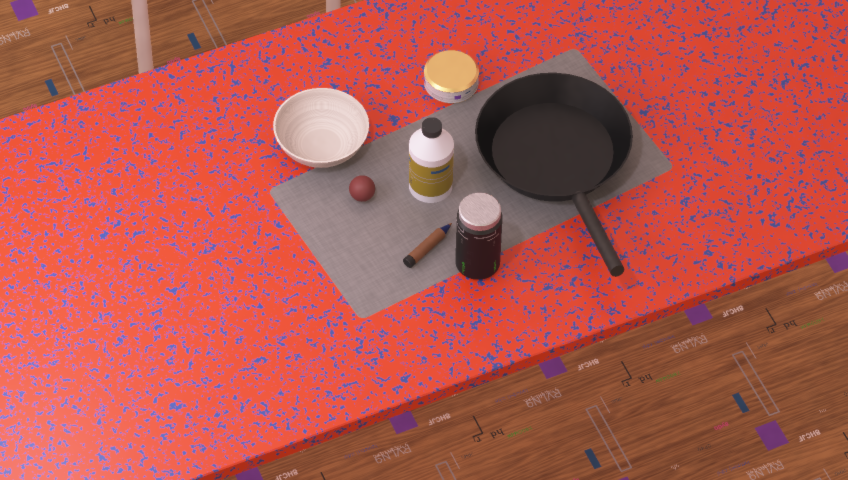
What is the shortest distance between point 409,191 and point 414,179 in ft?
0.149

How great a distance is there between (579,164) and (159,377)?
2.406ft

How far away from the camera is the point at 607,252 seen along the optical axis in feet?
14.416

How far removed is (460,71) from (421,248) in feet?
1.094

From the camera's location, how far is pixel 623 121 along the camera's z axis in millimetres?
4582

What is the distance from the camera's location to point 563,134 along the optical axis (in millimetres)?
4607

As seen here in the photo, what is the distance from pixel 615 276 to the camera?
438.5cm

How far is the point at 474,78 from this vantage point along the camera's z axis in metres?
4.632

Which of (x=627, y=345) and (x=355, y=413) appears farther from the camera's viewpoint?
(x=627, y=345)

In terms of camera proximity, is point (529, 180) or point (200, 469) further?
point (529, 180)

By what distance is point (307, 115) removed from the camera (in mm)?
4609

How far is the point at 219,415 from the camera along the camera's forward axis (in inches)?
169.30

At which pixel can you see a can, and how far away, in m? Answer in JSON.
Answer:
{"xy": [451, 76], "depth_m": 4.633}

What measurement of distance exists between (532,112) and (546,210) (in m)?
0.187

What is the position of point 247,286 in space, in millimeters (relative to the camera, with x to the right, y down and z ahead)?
(-261, 69, 4436)

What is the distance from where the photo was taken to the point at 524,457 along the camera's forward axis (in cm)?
526.5

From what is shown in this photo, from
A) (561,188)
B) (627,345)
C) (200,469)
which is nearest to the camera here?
(200,469)

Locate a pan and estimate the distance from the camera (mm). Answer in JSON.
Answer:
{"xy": [557, 143], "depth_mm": 4597}

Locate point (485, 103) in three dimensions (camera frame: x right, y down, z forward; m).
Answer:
(0.094, -0.209, 4.589)
